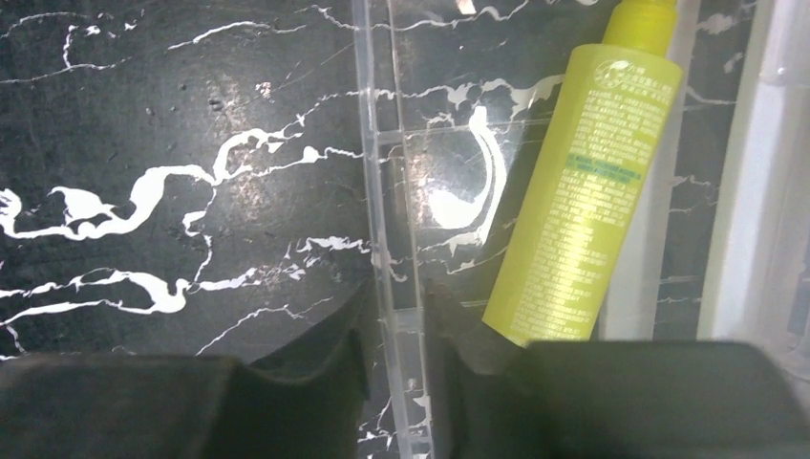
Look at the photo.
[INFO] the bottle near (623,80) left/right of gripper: right
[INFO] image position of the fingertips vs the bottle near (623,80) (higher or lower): lower
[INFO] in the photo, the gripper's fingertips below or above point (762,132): below
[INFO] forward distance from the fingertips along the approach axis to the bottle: 5.4 centimeters
